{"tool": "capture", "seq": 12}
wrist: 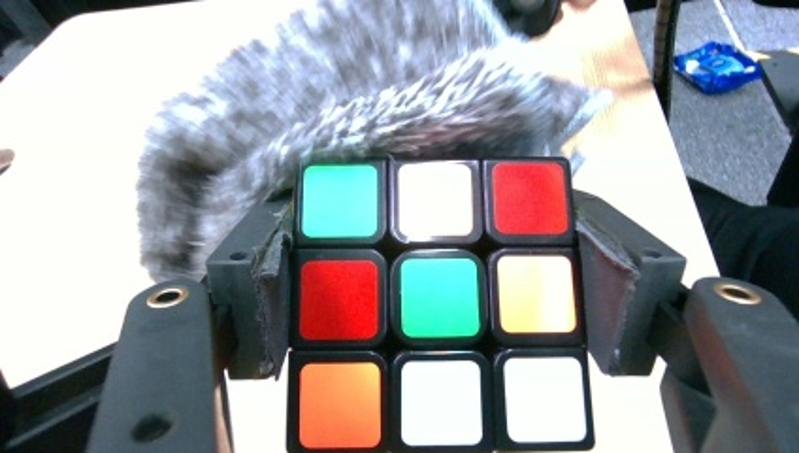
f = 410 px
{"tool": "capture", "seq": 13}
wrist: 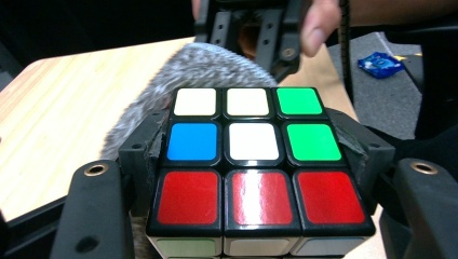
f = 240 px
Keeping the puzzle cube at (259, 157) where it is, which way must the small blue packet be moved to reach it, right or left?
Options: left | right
left
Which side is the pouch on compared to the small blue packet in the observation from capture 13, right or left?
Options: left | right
left
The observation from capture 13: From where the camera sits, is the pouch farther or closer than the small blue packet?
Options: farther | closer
closer
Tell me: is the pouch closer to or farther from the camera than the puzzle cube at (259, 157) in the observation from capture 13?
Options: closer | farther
farther
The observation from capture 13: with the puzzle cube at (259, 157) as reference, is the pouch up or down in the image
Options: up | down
up
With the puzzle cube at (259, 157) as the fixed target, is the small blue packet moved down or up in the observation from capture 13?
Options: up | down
down
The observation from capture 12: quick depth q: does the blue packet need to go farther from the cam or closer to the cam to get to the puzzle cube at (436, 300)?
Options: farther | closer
closer
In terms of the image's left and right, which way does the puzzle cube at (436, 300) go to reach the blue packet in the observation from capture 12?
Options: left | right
right
